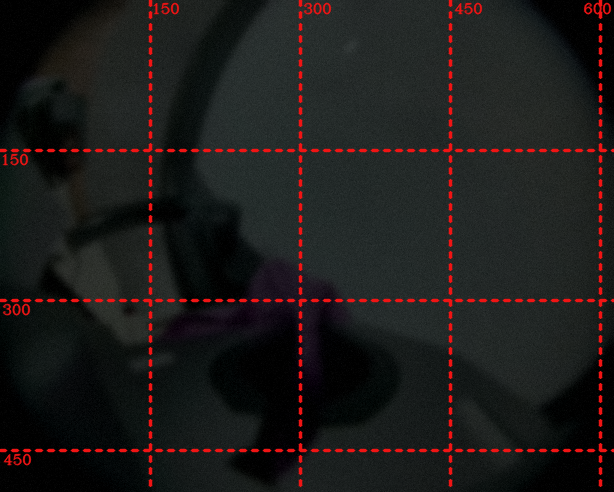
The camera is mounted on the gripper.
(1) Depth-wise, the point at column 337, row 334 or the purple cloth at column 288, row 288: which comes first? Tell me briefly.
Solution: That would be the point at column 337, row 334.
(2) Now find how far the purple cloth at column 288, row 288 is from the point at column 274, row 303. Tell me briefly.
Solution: Approximately 1.5 cm.
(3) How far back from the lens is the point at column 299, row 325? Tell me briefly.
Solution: Estimated at 9.6 cm.
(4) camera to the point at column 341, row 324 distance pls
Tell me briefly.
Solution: It's 8.8 cm away.
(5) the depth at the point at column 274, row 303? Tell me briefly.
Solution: I'd say 10.0 cm.
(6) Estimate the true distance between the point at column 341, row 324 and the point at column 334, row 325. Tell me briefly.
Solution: Just about 0.5 cm.
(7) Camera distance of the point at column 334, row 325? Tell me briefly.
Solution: About 8.8 cm.
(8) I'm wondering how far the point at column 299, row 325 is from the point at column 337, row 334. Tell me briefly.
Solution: It comes to 2.9 cm.
